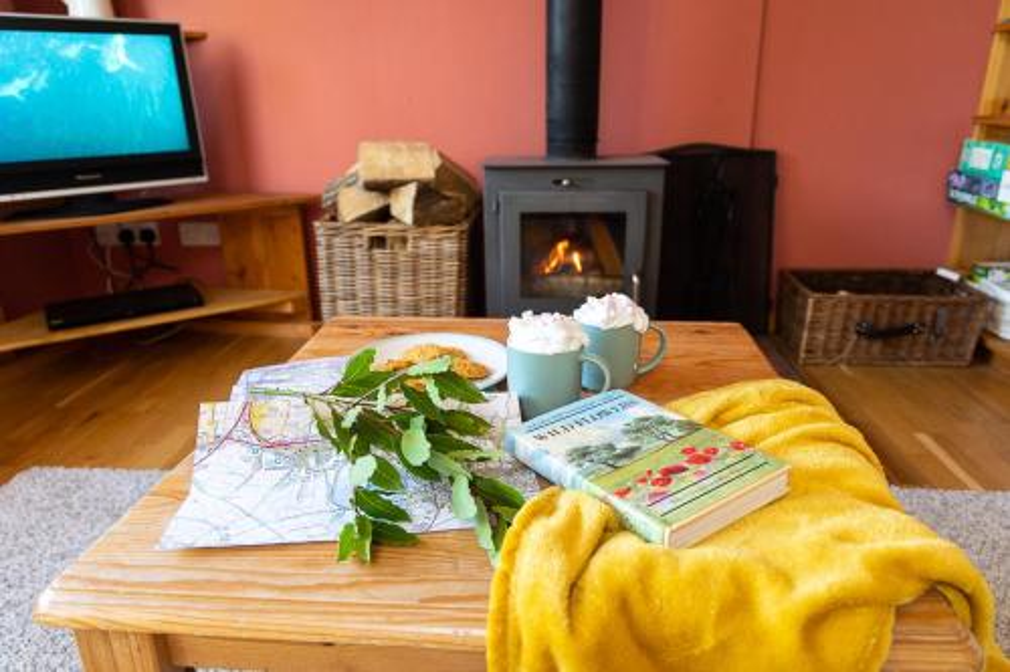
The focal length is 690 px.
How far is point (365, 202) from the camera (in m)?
2.043
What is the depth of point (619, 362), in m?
0.906
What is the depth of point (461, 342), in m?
1.059
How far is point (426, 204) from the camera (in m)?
2.023
